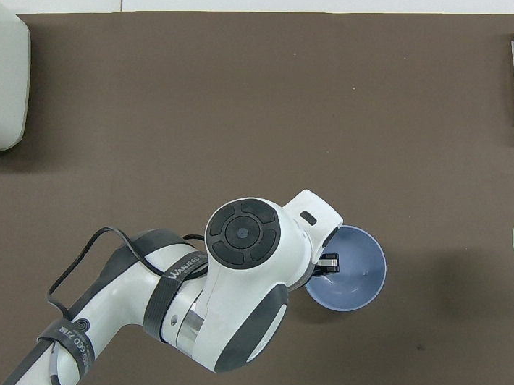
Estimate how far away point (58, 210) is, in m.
0.86
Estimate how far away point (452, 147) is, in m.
0.87
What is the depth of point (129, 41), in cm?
88.9
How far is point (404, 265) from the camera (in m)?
0.85
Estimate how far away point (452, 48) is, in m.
0.89
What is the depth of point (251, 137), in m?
0.88
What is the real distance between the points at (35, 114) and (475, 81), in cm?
78.6
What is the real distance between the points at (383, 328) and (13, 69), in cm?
75.5
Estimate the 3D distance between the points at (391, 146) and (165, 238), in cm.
48.2
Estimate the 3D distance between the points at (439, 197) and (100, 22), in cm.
68.5
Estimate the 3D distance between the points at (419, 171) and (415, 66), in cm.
19.1
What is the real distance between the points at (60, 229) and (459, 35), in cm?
77.8
